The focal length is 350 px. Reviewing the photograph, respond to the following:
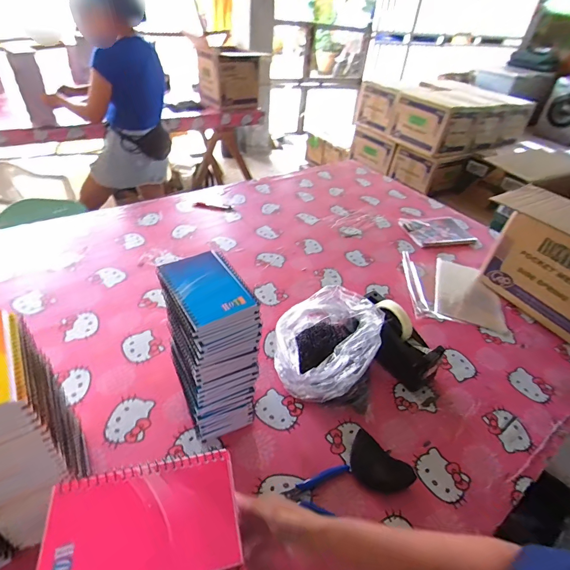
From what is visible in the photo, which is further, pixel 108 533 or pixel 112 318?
pixel 112 318

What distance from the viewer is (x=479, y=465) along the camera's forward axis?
0.60m

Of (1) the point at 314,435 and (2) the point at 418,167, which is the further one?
(2) the point at 418,167

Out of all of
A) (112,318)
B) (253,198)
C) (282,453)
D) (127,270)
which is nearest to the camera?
(282,453)

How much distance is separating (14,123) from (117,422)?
2207mm

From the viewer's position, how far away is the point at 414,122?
2195 millimetres

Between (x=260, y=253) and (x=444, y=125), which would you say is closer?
(x=260, y=253)

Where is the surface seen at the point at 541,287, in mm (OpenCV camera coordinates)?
(633, 6, 856)

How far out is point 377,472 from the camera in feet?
1.83

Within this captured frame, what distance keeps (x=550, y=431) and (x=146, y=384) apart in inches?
30.39

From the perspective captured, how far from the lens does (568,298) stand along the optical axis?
820mm

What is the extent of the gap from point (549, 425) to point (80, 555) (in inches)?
30.92

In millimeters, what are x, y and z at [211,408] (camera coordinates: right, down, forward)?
(-110, 185, 520)

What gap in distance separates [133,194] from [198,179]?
523mm

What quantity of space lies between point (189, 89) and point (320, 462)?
2459mm

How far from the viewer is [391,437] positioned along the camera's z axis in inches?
24.28

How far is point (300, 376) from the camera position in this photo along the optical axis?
0.55 meters

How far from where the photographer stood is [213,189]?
1308mm

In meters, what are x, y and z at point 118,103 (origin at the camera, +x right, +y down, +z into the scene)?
(-0.725, -0.790, 1.507)

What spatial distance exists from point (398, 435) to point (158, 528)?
1.570 ft

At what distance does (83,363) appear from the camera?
675 millimetres

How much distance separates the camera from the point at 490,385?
714 mm

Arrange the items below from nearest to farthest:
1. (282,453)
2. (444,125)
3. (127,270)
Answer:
(282,453) → (127,270) → (444,125)
